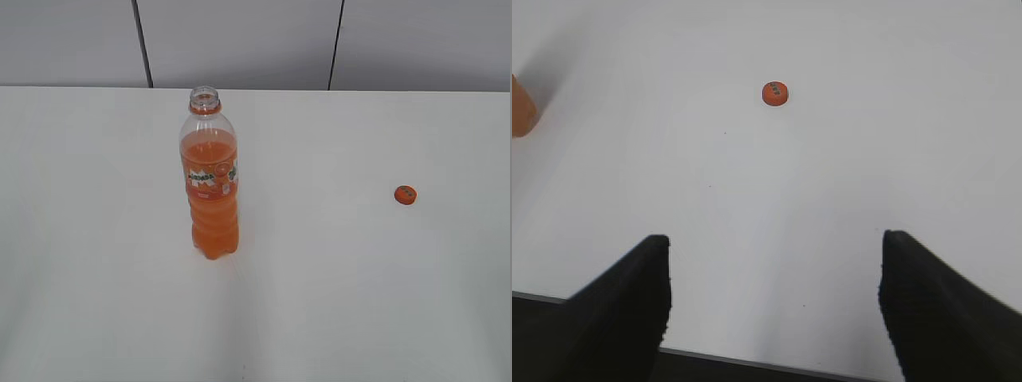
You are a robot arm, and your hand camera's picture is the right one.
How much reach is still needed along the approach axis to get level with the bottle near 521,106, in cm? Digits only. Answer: 32.8
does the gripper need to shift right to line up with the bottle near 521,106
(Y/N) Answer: N.
